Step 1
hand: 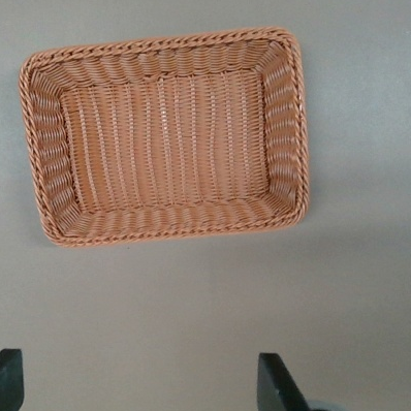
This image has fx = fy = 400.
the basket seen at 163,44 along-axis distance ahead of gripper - 13.4 in.
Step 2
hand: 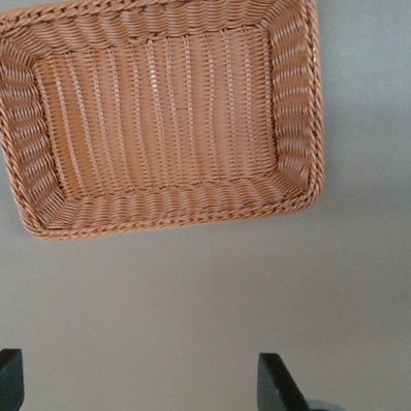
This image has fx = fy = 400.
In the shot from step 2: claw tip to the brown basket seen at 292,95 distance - 14.9 in.
